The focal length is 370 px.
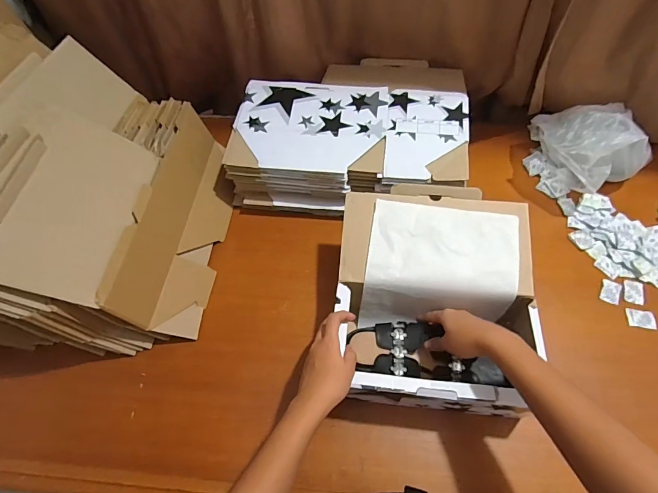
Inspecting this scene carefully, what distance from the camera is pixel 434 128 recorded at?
2.164 ft

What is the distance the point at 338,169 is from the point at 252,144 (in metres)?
0.169

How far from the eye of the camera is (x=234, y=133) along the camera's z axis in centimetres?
69.8

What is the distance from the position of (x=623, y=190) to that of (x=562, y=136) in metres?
0.236

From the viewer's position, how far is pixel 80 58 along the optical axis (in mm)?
609

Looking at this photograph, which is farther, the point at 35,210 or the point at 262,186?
the point at 262,186

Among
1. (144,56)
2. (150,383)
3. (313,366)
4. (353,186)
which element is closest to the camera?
(313,366)

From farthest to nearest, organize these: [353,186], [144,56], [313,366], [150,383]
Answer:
[144,56]
[353,186]
[150,383]
[313,366]

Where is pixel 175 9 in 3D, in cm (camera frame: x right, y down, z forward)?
(-29.4, -45.4, 70.7)

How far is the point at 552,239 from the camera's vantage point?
704mm

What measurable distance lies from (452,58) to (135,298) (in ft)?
2.486

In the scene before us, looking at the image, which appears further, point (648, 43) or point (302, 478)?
point (648, 43)

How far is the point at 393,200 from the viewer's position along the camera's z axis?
1.893ft

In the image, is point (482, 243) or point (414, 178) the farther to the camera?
point (414, 178)

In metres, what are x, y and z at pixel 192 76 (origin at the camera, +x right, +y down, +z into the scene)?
(-0.326, -0.405, 0.881)

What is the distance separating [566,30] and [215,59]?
0.689 metres

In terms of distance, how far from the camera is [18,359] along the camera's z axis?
672 mm

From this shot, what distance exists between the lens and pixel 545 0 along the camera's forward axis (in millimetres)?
597

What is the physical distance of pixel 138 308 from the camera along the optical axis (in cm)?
56.5

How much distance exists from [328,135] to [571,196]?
19.56 inches

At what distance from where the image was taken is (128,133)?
63.3 cm

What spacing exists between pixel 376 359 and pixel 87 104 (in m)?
0.602

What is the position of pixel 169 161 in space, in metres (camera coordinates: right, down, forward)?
(-0.278, -0.149, 0.647)
